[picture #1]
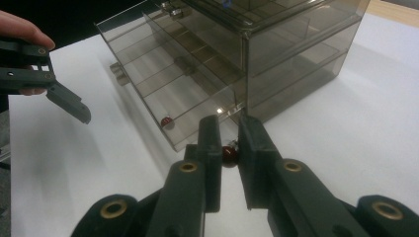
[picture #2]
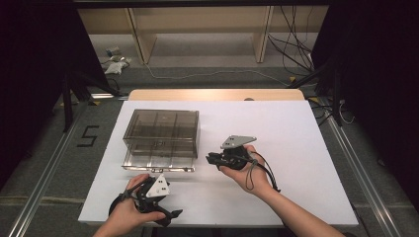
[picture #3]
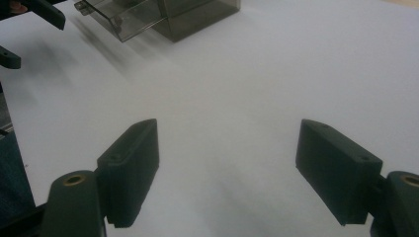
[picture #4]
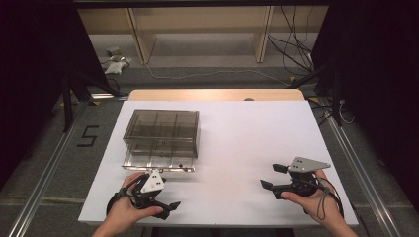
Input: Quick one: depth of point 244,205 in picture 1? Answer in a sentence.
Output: The range from the camera to point 244,205 in picture 1 is 16.9 centimeters.
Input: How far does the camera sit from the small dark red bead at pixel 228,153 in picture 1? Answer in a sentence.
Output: The z-distance from the camera to the small dark red bead at pixel 228,153 in picture 1 is 9.5 centimeters.
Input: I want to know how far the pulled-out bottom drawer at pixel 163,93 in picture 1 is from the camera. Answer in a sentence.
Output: Along the camera's viewing axis, the pulled-out bottom drawer at pixel 163,93 in picture 1 is 26.1 centimeters out.
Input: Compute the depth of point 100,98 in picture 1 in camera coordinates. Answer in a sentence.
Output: Point 100,98 in picture 1 lies at roughly 27.1 centimeters from the camera.
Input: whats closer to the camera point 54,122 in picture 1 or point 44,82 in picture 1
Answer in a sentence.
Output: Of point 54,122 in picture 1 and point 44,82 in picture 1, the one in front from the camera's view is point 44,82 in picture 1.
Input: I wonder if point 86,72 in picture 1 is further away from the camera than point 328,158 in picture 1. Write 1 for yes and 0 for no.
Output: 1
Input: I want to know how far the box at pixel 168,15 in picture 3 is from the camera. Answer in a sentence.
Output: Measured from the camera, the box at pixel 168,15 in picture 3 is 27.7 centimeters away.
